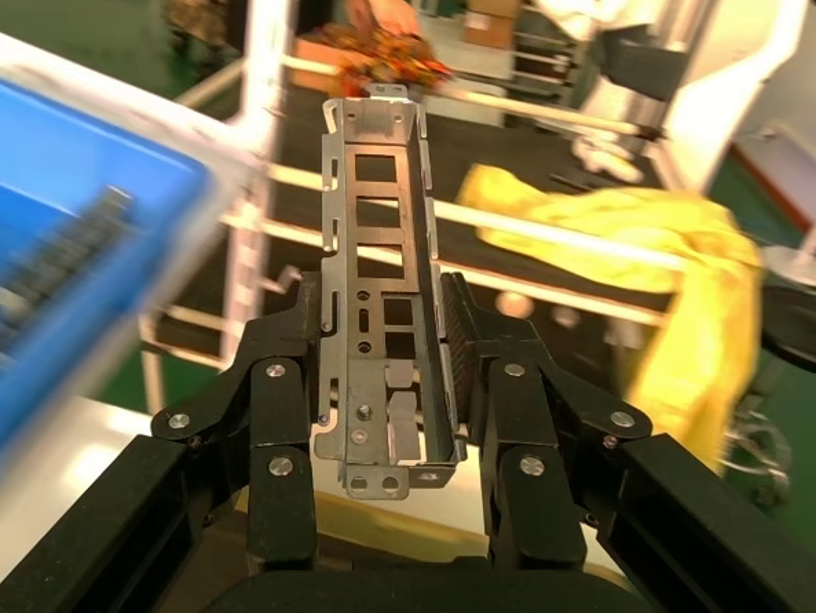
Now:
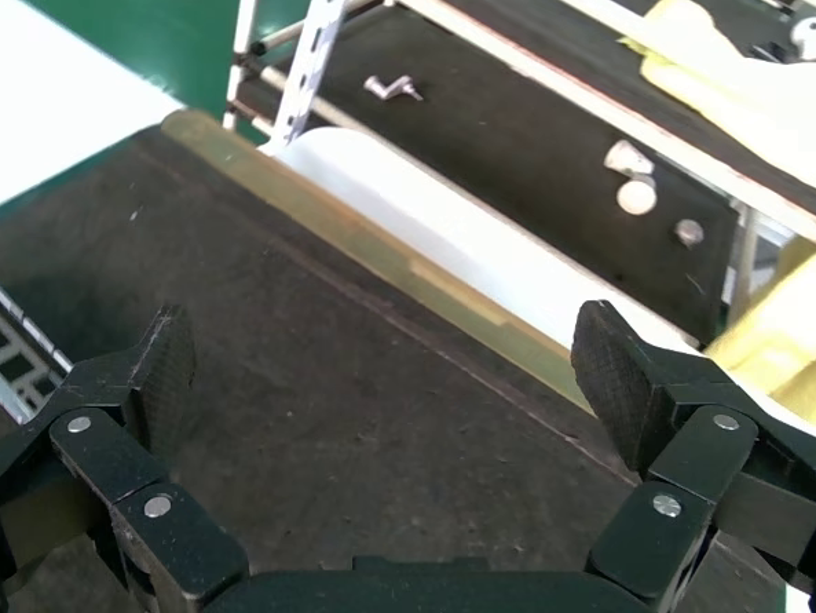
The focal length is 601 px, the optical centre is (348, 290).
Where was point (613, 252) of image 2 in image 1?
hidden
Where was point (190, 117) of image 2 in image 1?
hidden
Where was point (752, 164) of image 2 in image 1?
[583, 284]
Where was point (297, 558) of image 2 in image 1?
out of view
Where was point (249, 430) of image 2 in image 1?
out of view
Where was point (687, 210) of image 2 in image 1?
hidden
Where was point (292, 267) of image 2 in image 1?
hidden
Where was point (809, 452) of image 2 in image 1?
on the gripper
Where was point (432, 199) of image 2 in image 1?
hidden
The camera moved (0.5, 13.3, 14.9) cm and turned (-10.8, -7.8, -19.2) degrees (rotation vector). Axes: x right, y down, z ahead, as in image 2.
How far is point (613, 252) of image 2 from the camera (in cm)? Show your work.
Same point in image 1: hidden, so can't triangulate
Estimated depth ~ 121.7 cm
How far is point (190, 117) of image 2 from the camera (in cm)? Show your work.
Same point in image 1: hidden, so can't triangulate
Estimated depth ~ 44.7 cm
